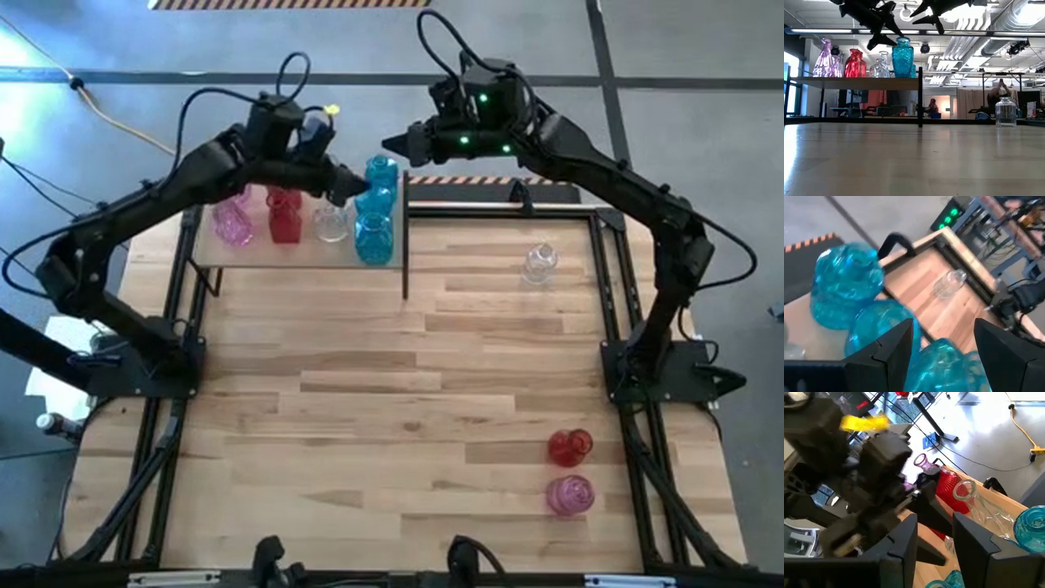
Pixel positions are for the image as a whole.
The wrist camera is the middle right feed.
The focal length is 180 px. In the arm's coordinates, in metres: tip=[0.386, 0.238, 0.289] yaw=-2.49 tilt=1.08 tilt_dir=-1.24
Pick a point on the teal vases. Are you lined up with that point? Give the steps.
Teal vases: pixel (844, 282)
Where the gripper would land if lowered vertically: (850, 391)
Gap right in the picture ~ -0.065 m
Gap up in the picture ~ 0.052 m
Picture right, in the arm's axes = (cos(yaw), sin(yaw)) = (cos(-2.49), sin(-2.49)) = (-0.795, -0.606)
Picture up, in the arm's axes = (-sin(yaw), cos(yaw)) = (0.606, -0.795)
Move = gap right * picture right + gap up * picture up = -0.065 * (-0.795, -0.606) + 0.052 * (0.606, -0.795) = (0.083, -0.002) m
Goal = tip + move = (0.386, 0.238) + (0.083, -0.002) = (0.469, 0.236) m
Distance to move = sqrt(0.083**2 + (-0.002)**2) = 0.083 m
Lined up (within 0.02 m)? 0.083 >= 0.02, so no
